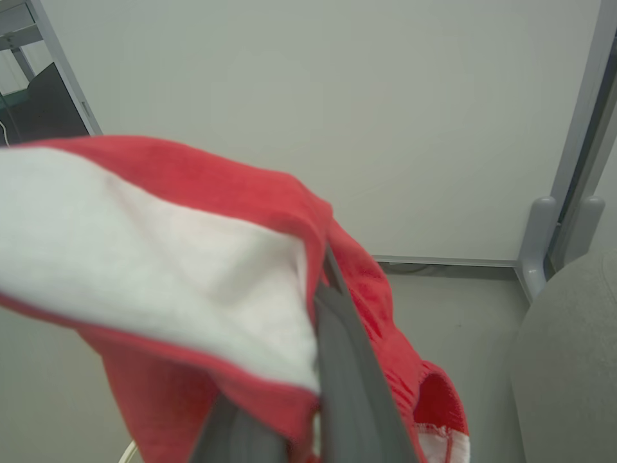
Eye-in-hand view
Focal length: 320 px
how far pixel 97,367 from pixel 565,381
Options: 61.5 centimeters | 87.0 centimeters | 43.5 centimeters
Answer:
87.0 centimeters
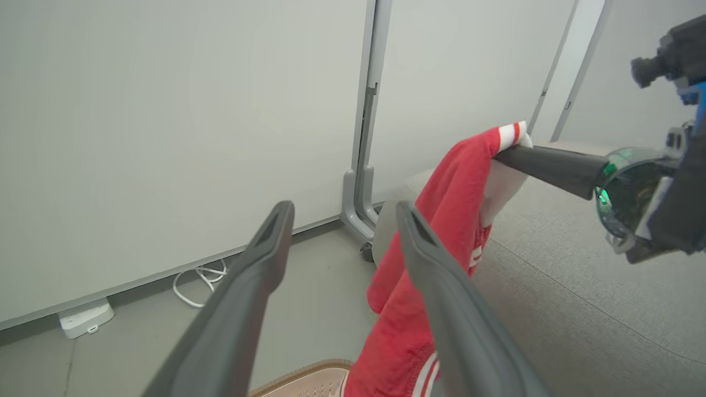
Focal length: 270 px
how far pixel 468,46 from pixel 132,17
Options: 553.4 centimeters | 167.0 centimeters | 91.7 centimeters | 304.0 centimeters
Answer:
91.7 centimeters
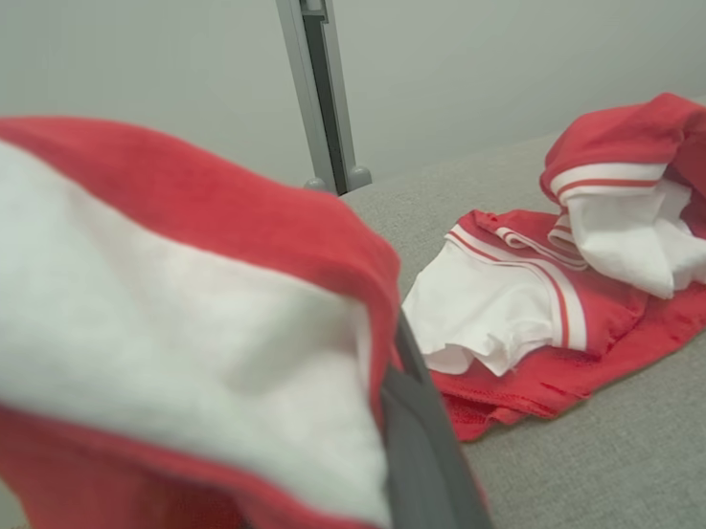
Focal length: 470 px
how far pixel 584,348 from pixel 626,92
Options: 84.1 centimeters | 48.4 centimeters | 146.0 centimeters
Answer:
84.1 centimeters
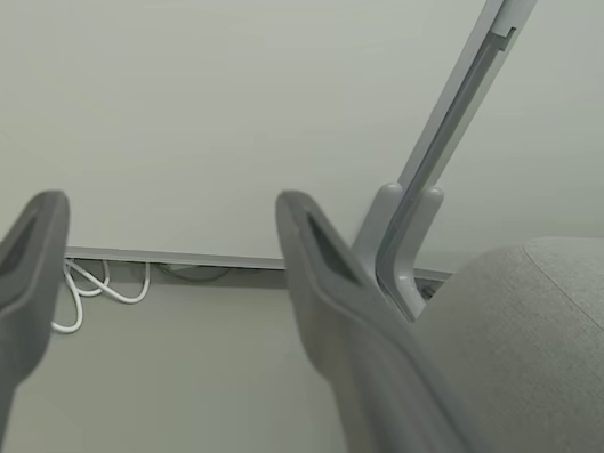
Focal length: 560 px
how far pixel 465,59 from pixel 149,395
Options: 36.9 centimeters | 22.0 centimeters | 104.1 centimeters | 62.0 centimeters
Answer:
62.0 centimeters
